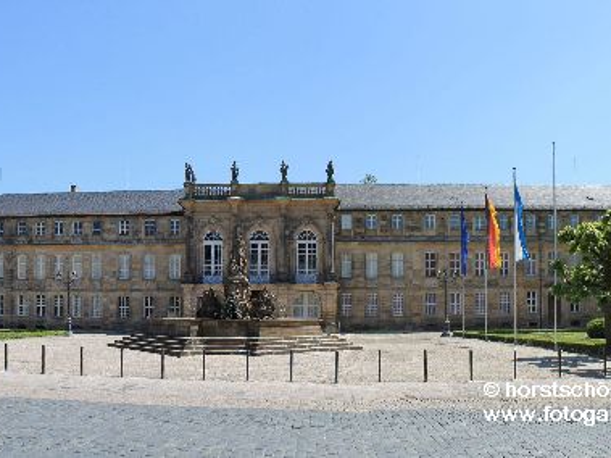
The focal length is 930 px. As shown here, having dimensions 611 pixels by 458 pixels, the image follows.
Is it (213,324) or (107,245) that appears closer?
(213,324)

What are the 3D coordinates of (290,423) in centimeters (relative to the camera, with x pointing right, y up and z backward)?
(-25, -339, -1630)

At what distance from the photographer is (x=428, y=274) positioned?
6755cm

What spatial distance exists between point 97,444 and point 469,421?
21.5 ft

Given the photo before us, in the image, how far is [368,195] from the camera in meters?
69.7

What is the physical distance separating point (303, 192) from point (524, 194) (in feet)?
57.7

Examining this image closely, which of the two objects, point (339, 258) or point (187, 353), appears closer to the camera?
point (187, 353)

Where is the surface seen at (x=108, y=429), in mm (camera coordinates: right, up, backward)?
(-3229, -3295, -15331)

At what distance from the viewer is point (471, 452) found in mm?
13006

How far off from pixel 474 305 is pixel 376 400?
158ft

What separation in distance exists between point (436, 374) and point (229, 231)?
3843 cm

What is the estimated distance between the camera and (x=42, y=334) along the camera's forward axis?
55.2m

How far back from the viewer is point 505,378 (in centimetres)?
2521

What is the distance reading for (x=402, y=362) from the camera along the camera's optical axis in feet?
107

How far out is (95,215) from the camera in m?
69.4

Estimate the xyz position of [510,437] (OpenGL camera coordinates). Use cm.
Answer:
(316, -322, -1440)

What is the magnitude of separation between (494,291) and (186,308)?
22109mm

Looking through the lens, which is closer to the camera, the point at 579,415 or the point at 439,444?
the point at 439,444

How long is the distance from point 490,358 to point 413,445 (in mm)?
21068

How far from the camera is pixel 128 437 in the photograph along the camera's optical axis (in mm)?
14409

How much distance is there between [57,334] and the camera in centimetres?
5620

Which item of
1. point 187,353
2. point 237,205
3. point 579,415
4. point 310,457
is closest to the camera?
point 310,457

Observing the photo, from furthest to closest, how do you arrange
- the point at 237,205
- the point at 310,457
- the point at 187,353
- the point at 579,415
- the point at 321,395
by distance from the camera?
1. the point at 237,205
2. the point at 187,353
3. the point at 321,395
4. the point at 579,415
5. the point at 310,457
